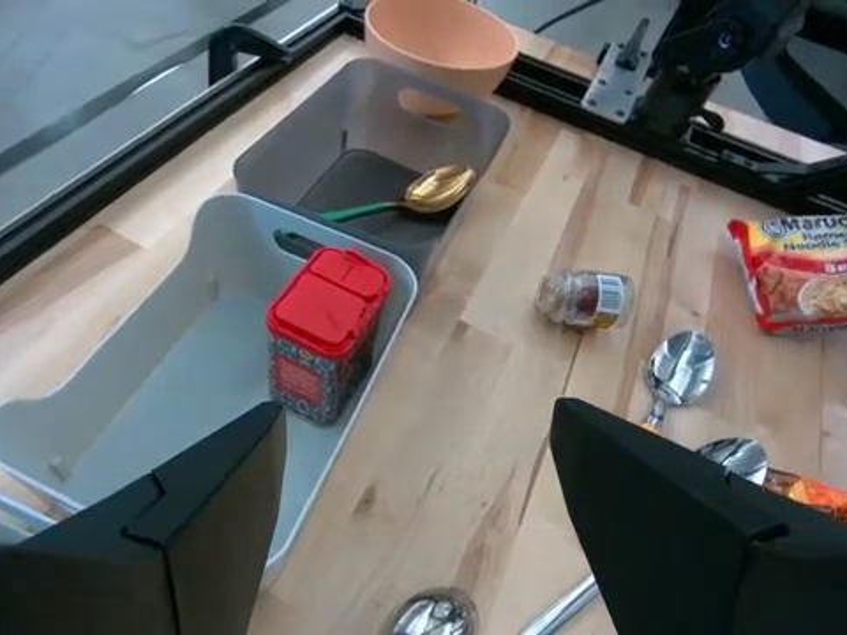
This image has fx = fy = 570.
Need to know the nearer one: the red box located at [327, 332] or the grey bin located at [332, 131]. The closer one is the red box.
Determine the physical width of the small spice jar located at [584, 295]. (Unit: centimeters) Roughly 4.2 centimeters.
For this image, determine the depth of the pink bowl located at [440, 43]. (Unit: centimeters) Depth: 58.9 centimeters.
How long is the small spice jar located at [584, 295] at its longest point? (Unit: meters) My estimate is 0.066 meters.
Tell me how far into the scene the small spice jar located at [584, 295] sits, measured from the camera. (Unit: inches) Approximately 16.0 inches.
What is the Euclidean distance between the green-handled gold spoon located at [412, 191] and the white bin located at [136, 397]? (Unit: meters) ~0.267 meters
